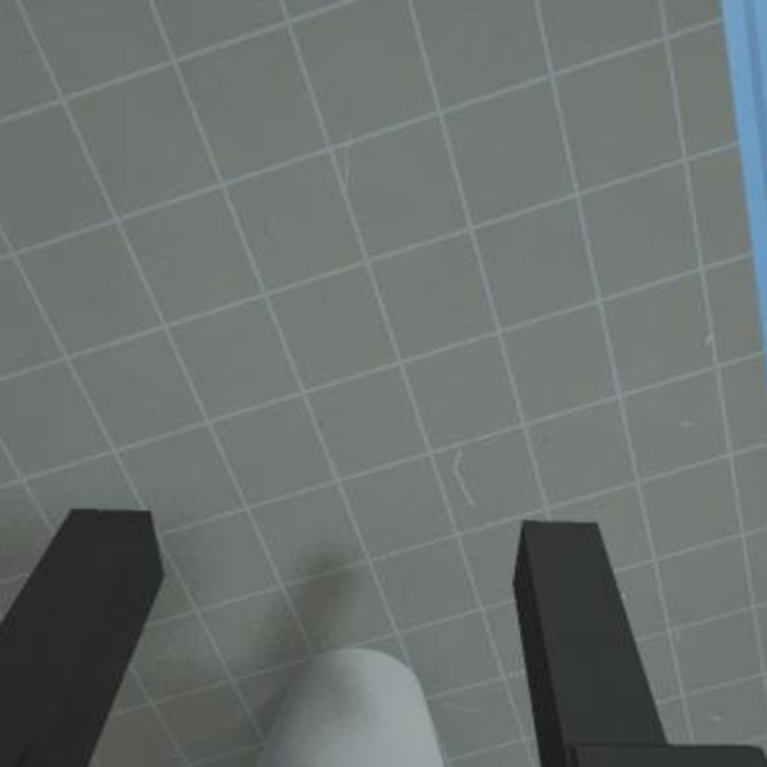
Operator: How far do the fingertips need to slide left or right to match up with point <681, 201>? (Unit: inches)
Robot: 3.7 inches to the right.
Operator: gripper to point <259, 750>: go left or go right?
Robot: Left.
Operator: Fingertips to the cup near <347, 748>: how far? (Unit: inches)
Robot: About 4.6 inches.
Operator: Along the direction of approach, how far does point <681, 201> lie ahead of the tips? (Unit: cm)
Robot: About 12.9 centimeters.
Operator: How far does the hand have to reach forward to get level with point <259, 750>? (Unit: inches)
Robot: About 3.2 inches.
